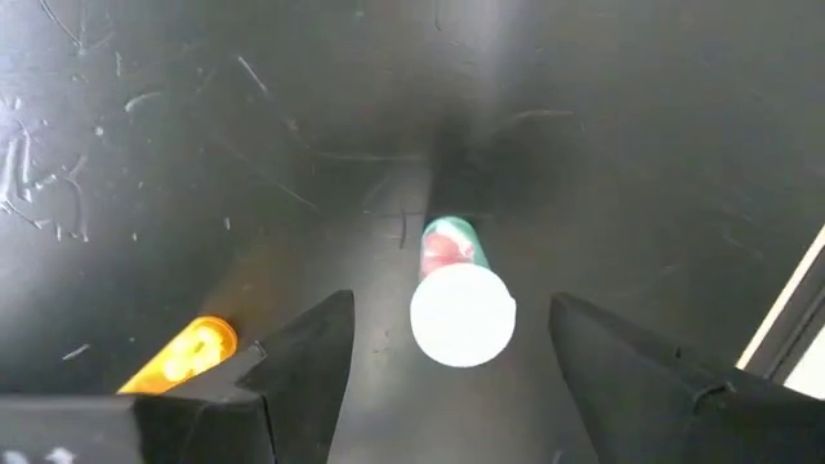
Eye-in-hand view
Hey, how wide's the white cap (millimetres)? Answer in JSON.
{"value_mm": 30}
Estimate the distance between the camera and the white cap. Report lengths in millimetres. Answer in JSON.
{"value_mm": 118}
